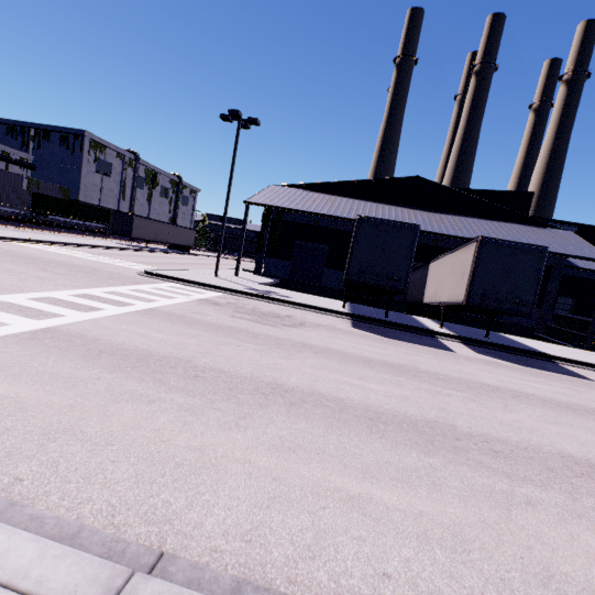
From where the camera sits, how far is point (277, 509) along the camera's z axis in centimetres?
328

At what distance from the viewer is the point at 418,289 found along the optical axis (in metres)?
24.9

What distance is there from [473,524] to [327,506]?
157cm

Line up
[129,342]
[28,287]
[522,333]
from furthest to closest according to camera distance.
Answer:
[522,333] → [28,287] → [129,342]

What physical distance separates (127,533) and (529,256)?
52.6ft

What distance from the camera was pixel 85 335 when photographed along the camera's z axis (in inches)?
282

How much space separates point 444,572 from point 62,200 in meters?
54.4

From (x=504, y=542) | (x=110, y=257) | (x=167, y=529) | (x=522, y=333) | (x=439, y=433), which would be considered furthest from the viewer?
(x=522, y=333)

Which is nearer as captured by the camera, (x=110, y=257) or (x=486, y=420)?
(x=486, y=420)

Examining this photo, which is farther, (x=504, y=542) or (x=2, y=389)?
(x=2, y=389)

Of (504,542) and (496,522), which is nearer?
(504,542)

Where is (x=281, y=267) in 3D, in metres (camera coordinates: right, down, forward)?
(-1.50, -2.63, 31.52)

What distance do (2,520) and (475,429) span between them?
21.4ft

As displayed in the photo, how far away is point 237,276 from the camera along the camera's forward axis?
1024 inches

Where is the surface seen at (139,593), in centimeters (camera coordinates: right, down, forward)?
(-92, 172, 197)

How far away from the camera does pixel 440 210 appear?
29072 millimetres

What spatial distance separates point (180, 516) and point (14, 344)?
5.07m

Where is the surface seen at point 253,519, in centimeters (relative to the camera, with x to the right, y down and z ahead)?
(-40, 200, 310)

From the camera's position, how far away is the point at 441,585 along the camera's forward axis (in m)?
2.79

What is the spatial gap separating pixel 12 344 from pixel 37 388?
1995mm

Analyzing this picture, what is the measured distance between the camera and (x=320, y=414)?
5.60 m

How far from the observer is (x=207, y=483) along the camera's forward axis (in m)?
3.45

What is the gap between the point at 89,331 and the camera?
751 cm
